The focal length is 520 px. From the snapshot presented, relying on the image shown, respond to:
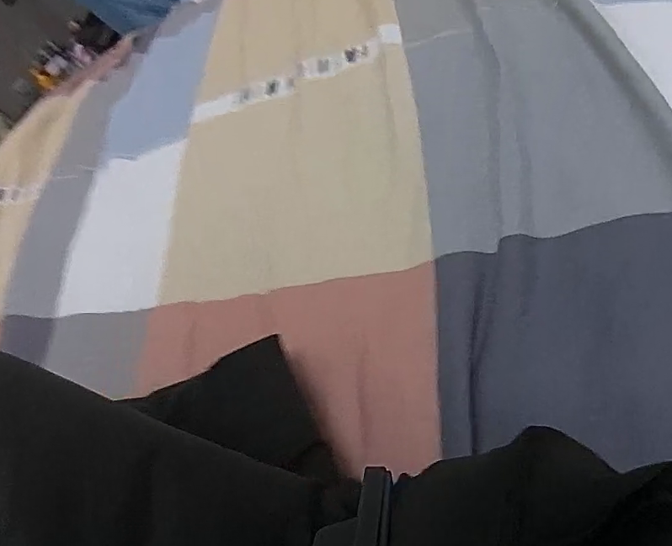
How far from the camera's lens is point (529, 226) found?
236mm

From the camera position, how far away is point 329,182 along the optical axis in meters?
0.34

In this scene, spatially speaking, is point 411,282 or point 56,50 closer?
point 411,282

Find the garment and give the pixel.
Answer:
(248, 387)

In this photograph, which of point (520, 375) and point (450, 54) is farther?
point (450, 54)

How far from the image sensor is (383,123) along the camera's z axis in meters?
0.33

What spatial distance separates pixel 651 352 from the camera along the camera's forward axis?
17.6cm

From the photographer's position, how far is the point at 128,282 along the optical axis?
41.8 centimetres

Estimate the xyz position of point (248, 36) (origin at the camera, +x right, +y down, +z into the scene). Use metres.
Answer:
(-0.100, -0.258, 0.516)

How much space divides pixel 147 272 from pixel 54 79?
3.220 ft

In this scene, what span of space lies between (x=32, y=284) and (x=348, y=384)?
17.74 inches

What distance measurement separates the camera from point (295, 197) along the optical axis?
34.7cm

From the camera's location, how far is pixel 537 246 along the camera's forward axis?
0.23 m

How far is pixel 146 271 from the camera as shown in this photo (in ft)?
1.34

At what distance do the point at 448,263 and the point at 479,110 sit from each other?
0.10m

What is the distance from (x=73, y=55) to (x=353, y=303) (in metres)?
1.24

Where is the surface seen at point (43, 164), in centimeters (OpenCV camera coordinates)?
(-44.3, -17.7, 68.2)

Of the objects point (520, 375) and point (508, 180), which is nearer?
point (520, 375)
